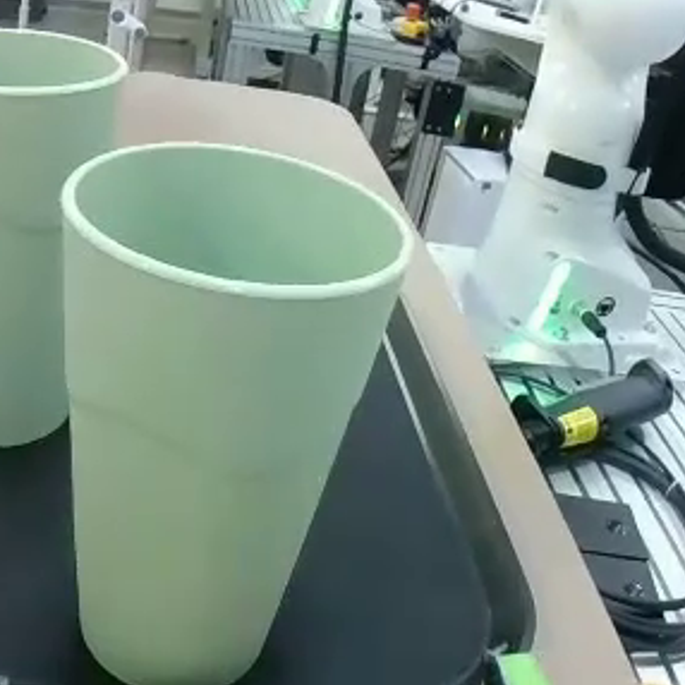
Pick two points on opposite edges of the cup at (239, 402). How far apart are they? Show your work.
Real size ≈ 16.4 cm
Endpoints: (239, 149), (239, 679)
Size in pixels = 679 − 149 = 530 px
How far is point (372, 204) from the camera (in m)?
0.225
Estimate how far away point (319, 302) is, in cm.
17.6
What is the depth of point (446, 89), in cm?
213.9
